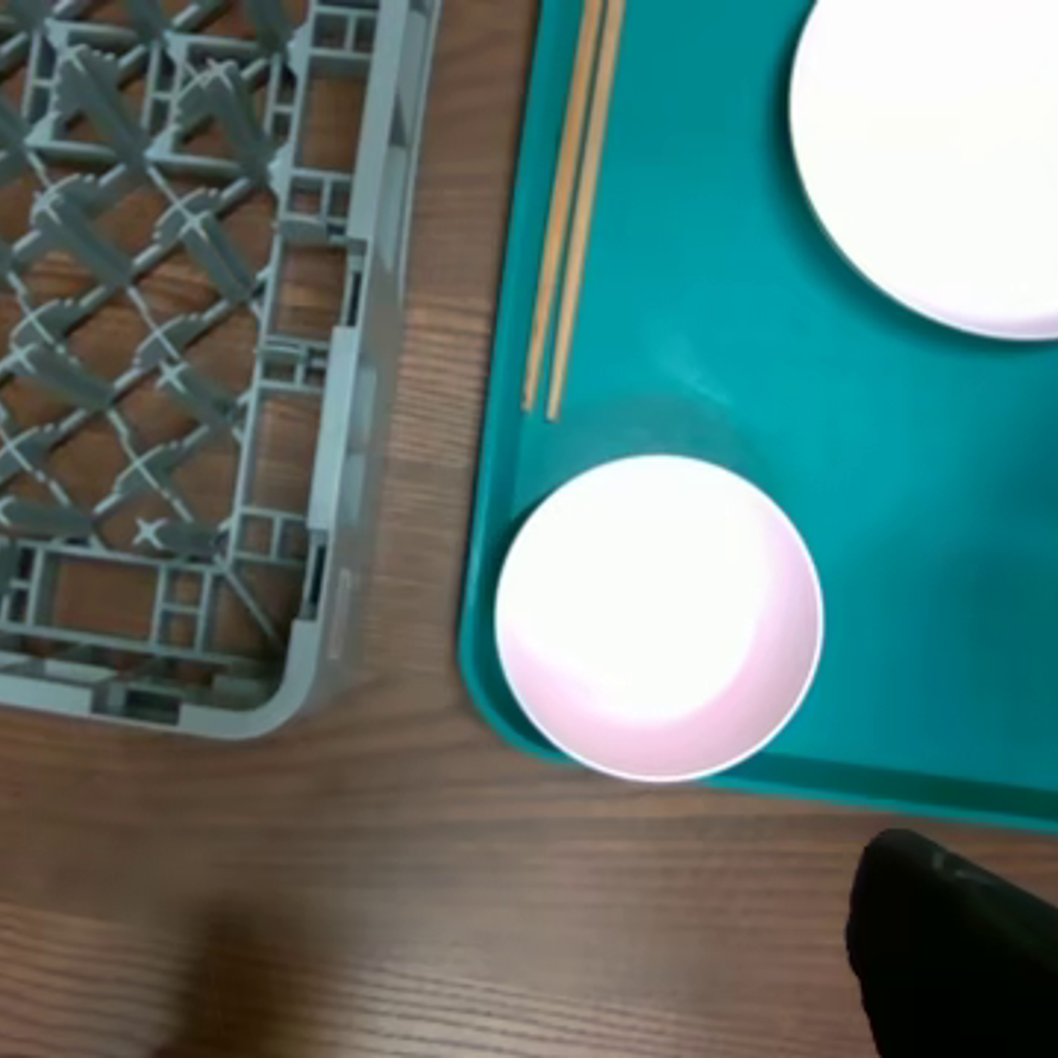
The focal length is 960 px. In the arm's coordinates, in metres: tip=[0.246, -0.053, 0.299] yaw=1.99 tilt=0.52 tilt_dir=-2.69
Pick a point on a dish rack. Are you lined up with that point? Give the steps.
Dish rack: pixel (354, 442)
Where the gripper would land: (409, 655)
Error right in the image ≈ -0.019 m
Error up in the image ≈ 0.078 m
Image right, in the arm's axes = (cos(yaw), sin(yaw)) = (cos(1.99), sin(1.99)) = (-0.407, 0.913)
Image up, in the arm's axes = (-sin(yaw), cos(yaw)) = (-0.913, -0.407)
Move = error right · image right + error up · image up = -0.019 · (-0.407, 0.913) + 0.078 · (-0.913, -0.407) = (-0.063, -0.049) m
New position = tip + move = (0.246, -0.053) + (-0.063, -0.049) = (0.183, -0.102) m
Distance to move = √((-0.063)² + (-0.049)²) = 0.080 m
Lined up (within 0.02 m)? 0.080 ≥ 0.02, so no
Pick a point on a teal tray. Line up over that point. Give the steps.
Teal tray: pixel (927, 589)
Where the gripper would land: (409, 655)
Error right in the image ≈ 0.214 m
Error up in the image ≈ 0.029 m
Image right, in the arm's axes = (cos(yaw), sin(yaw)) = (cos(1.99), sin(1.99)) = (-0.407, 0.913)
Image up, in the arm's axes = (-sin(yaw), cos(yaw)) = (-0.913, -0.407)
Move = error right · image right + error up · image up = 0.214 · (-0.407, 0.913) + 0.029 · (-0.913, -0.407) = (-0.114, 0.184) m
New position = tip + move = (0.246, -0.053) + (-0.114, 0.184) = (0.132, 0.131) m
Distance to move = √((-0.114)² + 0.184²) = 0.216 m
Lined up already (within 0.02 m)? 0.216 ≥ 0.02, so no
